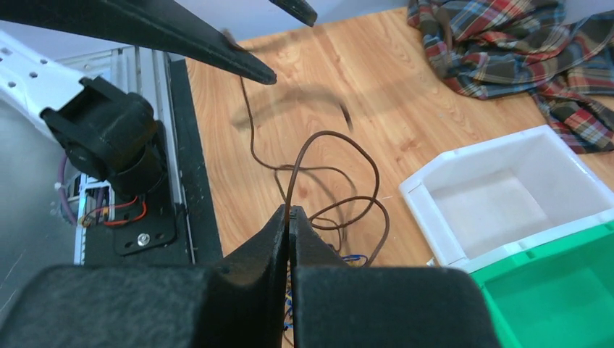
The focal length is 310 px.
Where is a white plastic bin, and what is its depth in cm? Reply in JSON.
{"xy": [506, 193], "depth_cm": 40.1}
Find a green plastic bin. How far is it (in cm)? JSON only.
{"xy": [547, 286], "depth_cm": 33.8}
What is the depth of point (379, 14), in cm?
62.4
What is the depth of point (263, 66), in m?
0.14
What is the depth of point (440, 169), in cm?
35.2
